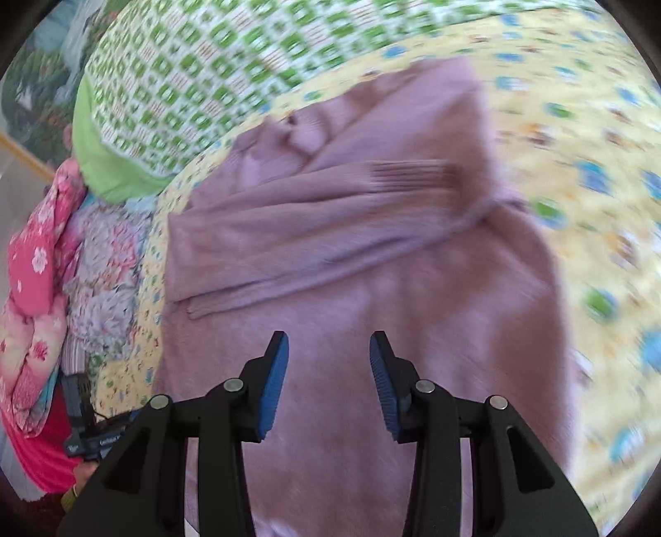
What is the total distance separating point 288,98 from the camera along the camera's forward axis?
33.6 cm

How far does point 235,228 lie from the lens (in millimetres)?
281

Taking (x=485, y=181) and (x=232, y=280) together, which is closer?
(x=485, y=181)

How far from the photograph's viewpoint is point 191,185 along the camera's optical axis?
451 millimetres

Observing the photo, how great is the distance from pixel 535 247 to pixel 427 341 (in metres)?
0.09

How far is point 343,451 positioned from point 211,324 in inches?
8.23

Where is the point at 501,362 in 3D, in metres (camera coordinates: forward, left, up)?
(0.108, -0.094, -0.048)

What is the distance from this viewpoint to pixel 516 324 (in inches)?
4.33

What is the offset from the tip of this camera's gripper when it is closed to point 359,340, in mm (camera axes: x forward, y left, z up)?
(45, -21, -11)

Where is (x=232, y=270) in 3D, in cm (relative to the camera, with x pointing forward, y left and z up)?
(25.8, 10.2, 0.3)

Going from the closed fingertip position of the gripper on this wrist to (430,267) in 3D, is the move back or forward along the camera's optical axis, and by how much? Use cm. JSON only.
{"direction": "forward", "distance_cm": 3.1}

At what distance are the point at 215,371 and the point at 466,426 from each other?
10.14 inches

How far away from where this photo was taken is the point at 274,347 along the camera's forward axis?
4.02 inches

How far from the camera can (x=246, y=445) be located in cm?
19.5

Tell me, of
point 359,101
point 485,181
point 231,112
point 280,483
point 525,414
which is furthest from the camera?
point 231,112

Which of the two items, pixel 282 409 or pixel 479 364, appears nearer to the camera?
pixel 479 364

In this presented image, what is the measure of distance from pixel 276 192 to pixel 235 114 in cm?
27.6

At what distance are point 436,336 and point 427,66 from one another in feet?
0.82

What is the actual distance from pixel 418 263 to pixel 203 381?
0.26 metres

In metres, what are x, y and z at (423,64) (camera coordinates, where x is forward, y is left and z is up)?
(0.183, -0.098, 0.216)

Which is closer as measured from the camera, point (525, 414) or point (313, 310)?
point (525, 414)

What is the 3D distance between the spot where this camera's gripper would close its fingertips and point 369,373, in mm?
50

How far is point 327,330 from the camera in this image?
19.2cm

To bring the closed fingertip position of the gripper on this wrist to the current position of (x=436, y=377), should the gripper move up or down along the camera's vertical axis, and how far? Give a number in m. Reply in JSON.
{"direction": "down", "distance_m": 0.023}

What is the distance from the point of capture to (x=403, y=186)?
174mm

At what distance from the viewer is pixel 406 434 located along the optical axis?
0.210ft

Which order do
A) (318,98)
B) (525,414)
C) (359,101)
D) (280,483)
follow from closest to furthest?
(525,414)
(280,483)
(359,101)
(318,98)
